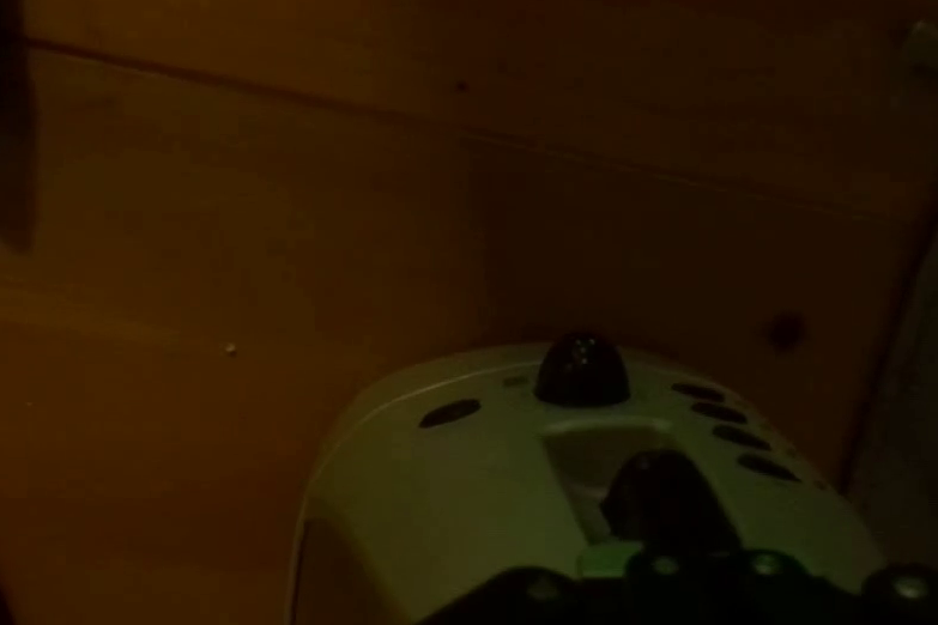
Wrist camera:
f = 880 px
Range to the dark round knob located at column 584, row 372?
Options: 24 cm | 14 cm | 40 cm | 8 cm

24 cm

